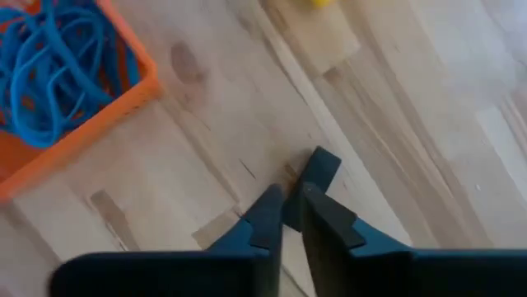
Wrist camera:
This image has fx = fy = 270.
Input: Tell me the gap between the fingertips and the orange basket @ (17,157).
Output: 0.195 m
